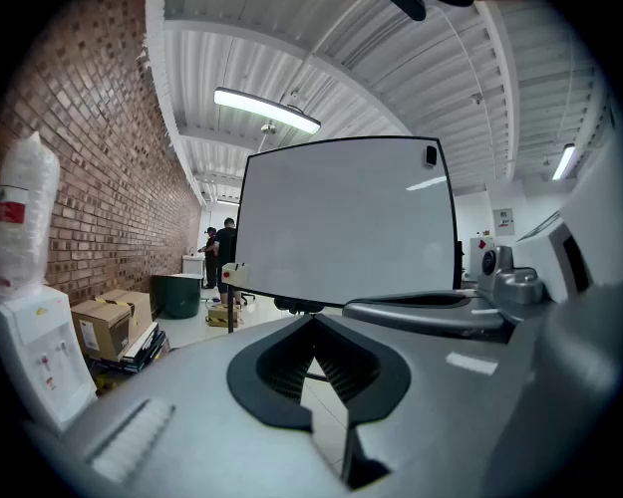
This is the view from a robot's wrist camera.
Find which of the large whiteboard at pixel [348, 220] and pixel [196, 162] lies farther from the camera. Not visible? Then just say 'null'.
Pixel [196, 162]
